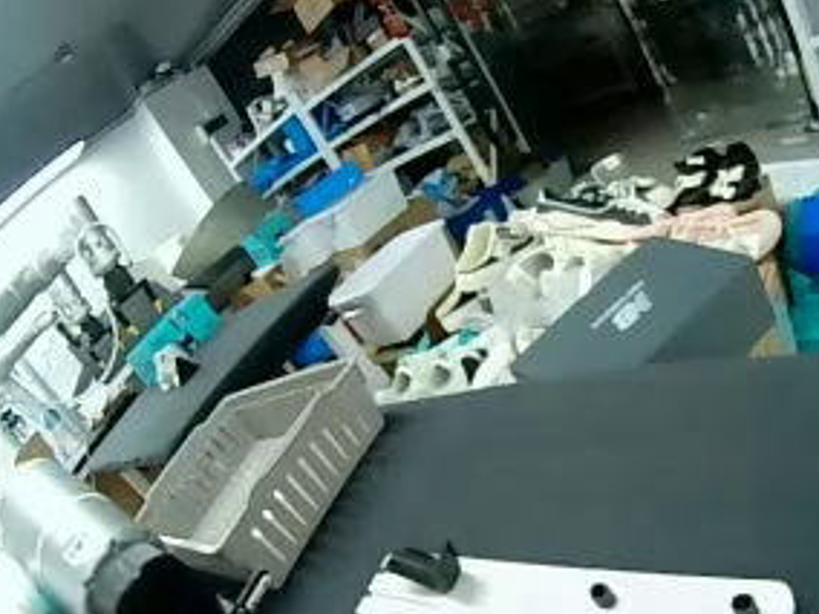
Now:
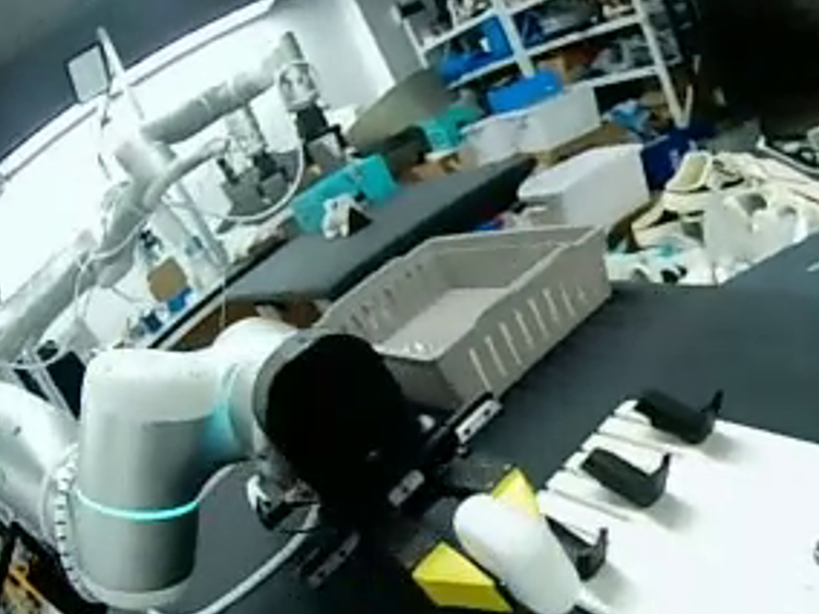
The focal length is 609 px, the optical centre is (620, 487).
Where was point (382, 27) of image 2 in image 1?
[190, 149]
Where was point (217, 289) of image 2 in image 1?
[82, 458]
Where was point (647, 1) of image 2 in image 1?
[433, 67]
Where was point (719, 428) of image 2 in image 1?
[467, 568]
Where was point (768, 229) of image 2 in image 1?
[556, 288]
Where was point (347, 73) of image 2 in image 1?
[165, 204]
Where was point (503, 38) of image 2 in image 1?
[305, 136]
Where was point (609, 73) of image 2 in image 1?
[410, 148]
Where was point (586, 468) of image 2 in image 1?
out of view
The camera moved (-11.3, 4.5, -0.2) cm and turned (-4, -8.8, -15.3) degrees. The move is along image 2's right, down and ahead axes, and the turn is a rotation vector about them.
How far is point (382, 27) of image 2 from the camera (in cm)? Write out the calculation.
Same point in image 1: (190, 149)
Lens distortion: too large to triangulate
Estimated depth ≈ 366.2 cm
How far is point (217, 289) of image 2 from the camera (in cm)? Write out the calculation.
Same point in image 1: (82, 458)
Lens distortion: too large to triangulate
Estimated depth ≈ 238.0 cm
